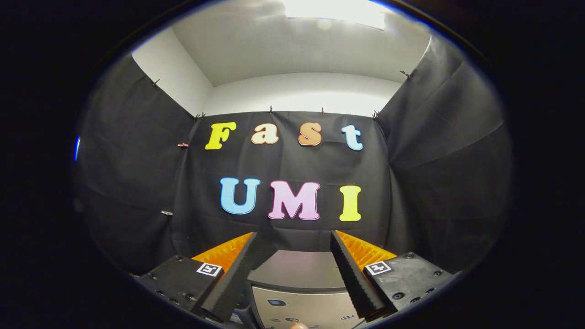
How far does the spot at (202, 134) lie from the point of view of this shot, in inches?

Estimated at 50.3 inches.

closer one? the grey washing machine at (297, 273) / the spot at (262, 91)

Pretty sure it's the grey washing machine at (297, 273).

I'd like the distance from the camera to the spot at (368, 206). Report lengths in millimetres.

That's 991 millimetres.

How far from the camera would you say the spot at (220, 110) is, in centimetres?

Approximately 163.3 centimetres.

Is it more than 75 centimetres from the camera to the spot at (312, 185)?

Yes

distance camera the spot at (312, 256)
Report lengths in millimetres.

The depth is 446 millimetres.

